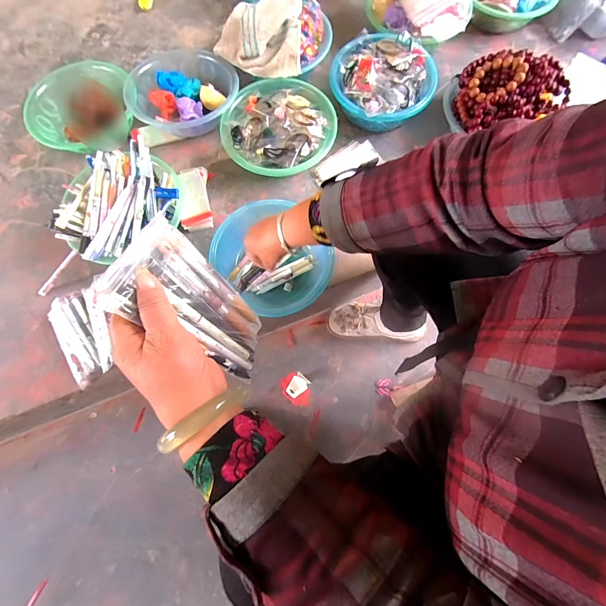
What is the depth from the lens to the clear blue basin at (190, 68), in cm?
71.3
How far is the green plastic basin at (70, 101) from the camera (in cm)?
71.6
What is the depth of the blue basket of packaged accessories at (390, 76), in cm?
69.2
